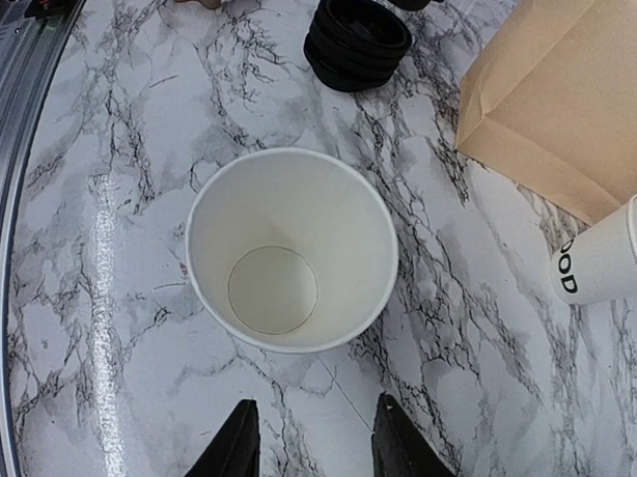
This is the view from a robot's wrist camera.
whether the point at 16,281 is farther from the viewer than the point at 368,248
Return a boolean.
True

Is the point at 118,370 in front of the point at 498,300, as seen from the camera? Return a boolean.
True

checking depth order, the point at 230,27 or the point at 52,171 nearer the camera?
The point at 52,171.

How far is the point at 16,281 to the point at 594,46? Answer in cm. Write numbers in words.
Forty-five centimetres.

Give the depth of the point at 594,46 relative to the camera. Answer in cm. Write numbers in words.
Seventeen centimetres.

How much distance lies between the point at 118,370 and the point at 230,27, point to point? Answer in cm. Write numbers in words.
Thirty-three centimetres.

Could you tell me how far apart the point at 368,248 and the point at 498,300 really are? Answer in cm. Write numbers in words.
Eighteen centimetres.

